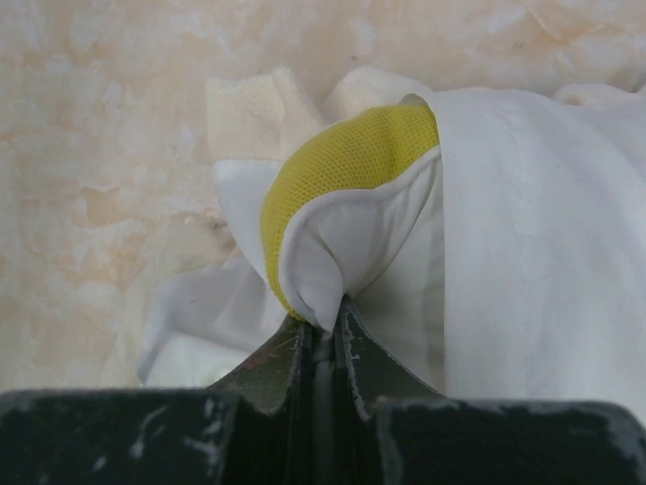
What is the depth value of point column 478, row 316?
0.147 m

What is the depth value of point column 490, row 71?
0.264 m

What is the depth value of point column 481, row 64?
0.265 m

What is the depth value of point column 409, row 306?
0.159 m

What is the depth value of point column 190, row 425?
0.032 m

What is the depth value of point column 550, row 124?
0.167 m

